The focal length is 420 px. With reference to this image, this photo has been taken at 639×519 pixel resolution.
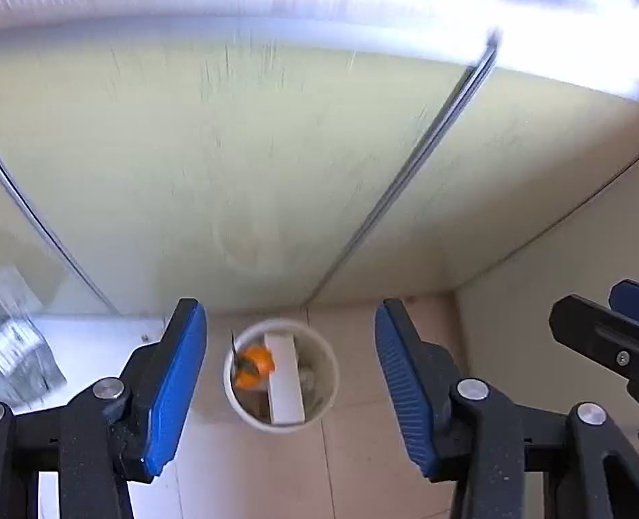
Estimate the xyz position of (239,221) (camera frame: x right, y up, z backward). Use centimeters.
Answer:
(-7.7, 3.6, -39.4)

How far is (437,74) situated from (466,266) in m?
0.521

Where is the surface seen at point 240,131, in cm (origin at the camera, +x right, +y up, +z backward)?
(-5.2, 8.4, -26.3)

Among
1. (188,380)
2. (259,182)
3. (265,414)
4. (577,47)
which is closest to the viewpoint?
(188,380)

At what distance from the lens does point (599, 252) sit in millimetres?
485

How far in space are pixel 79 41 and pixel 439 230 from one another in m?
0.446

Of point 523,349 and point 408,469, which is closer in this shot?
point 523,349

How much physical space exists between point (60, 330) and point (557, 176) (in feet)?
2.785

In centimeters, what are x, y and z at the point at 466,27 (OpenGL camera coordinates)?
(8.2, 12.2, -19.0)

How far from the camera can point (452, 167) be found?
0.358 meters

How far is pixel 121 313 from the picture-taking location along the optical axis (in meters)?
0.695

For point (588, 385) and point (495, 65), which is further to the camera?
point (588, 385)

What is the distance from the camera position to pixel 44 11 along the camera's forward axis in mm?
129

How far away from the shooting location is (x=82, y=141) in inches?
9.30

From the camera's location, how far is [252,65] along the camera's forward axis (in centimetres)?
20.7

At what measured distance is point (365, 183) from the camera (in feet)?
1.190

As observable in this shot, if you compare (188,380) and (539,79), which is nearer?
(188,380)

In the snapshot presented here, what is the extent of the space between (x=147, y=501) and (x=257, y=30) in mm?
768

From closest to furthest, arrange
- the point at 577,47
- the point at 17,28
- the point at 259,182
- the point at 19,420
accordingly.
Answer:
the point at 19,420 → the point at 17,28 → the point at 577,47 → the point at 259,182

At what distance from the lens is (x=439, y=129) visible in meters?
0.298

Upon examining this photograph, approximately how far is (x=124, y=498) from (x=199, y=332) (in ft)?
0.191

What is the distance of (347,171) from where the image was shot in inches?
13.28

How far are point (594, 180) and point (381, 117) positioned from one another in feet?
1.163
